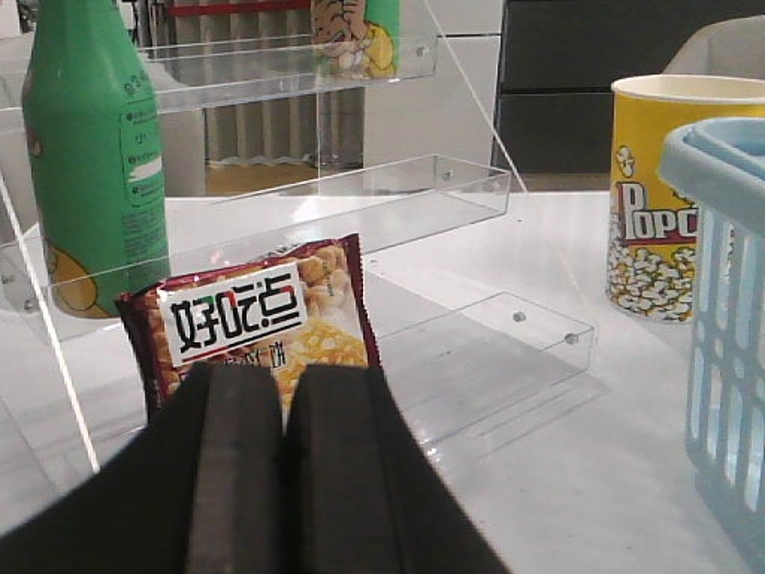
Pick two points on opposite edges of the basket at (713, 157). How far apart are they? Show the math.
Real size ≈ 19.8 cm
Edge pixels: (712, 120), (712, 508)
Size in the image = 508 - 120 = 388 px
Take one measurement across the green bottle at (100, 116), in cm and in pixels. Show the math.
Real size ≈ 6.3 cm
Edge pixels: (25, 127), (155, 109)
Size in the image = sqrt((155 - 25)^2 + (127 - 109)^2) = 131 px
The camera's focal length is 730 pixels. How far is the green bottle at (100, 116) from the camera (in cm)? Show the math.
Depth = focal length * real size / size in the image = 730 * 6.3 / 131 = 35.1 cm
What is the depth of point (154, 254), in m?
0.388
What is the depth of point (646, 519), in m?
0.379
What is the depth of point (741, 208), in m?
0.288
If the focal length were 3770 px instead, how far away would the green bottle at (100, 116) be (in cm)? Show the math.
Depth = focal length * real size / size in the image = 3770 * 6.3 / 131 = 181.3 cm
